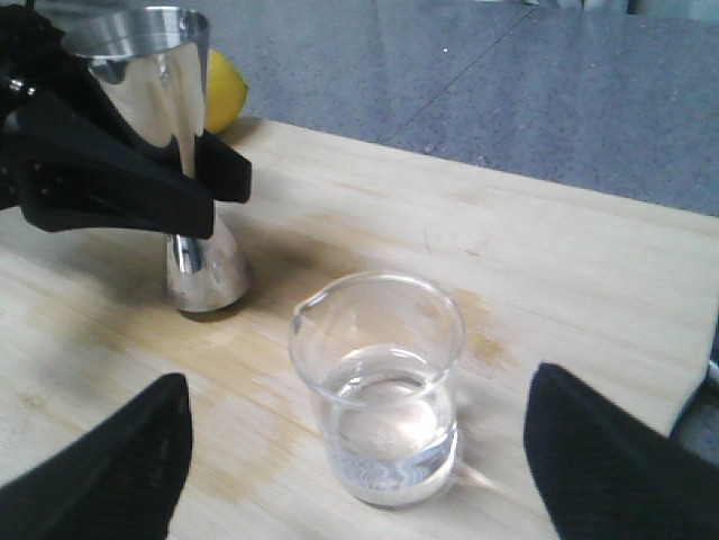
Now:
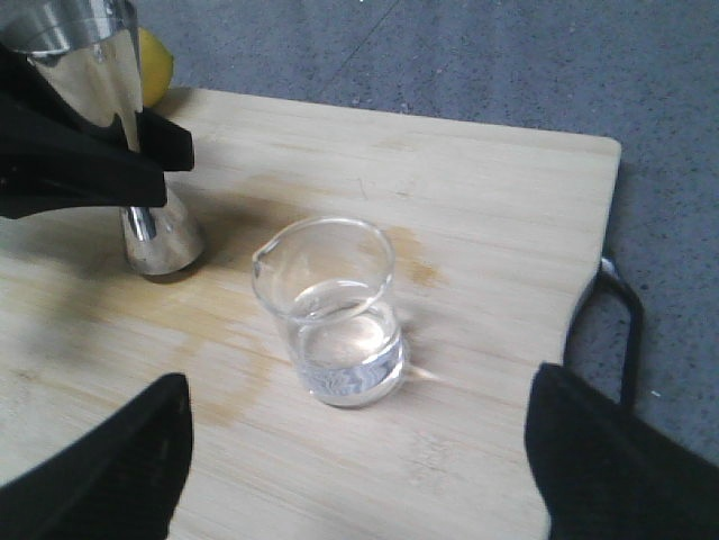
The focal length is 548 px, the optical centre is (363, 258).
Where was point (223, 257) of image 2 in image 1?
[267, 299]
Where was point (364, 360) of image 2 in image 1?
[409, 453]
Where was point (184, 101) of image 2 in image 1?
[252, 131]
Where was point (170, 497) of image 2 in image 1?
on the gripper
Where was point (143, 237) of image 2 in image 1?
[185, 270]
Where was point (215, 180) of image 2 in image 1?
[270, 215]
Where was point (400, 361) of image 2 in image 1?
[451, 457]
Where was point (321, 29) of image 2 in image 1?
[401, 74]
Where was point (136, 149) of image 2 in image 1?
[190, 173]
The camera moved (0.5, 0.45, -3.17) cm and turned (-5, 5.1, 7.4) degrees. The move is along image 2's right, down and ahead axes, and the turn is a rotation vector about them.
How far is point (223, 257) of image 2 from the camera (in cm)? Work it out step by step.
In image 1: (267, 299)
Lens distortion: small
Without the rotation = (267, 299) rotated by (5, -5.1, -7.4) degrees = (219, 267)
Parallax in y = 267 - 257 = 10 px
Pixels from centre = 267 - 258 = 9 px
Depth = (focal length · move down - pixels from centre · move ahead) / parallax = (548 · 0.45 - 9 · (-3.17)) / 10 = (246.6 - (-28.53)) / 10 = 275.13 / 10 = 27.5 cm
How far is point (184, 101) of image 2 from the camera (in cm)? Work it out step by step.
In image 1: (252, 131)
Lens distortion: small
Without the rotation = (252, 131) rotated by (5, -5.1, -7.4) degrees = (177, 95)
Parallax in x = 177 - 184 = -7 px, too small to triangulate
Estimated depth ≈ 39.7 cm
